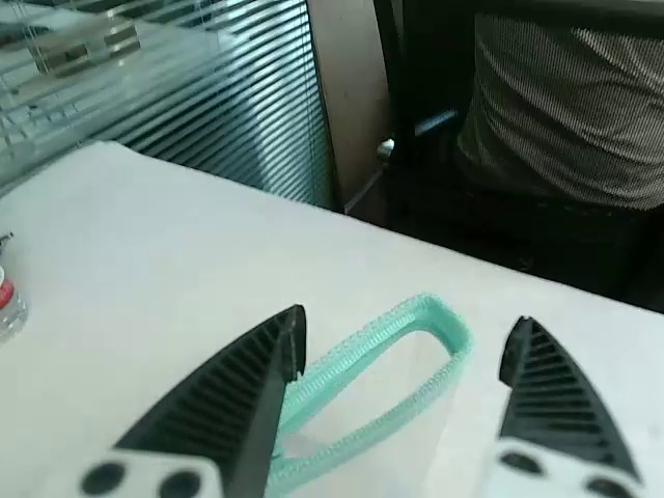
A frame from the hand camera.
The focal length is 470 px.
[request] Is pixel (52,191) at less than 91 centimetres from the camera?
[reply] yep
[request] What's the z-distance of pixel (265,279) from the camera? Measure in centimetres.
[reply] 50.3 centimetres
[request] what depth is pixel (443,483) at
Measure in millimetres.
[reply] 339 millimetres
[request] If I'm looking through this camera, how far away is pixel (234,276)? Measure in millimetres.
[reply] 506 millimetres
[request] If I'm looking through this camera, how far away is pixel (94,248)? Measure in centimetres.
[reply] 54.9 centimetres
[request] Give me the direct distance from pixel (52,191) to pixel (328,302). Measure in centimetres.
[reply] 44.8 centimetres
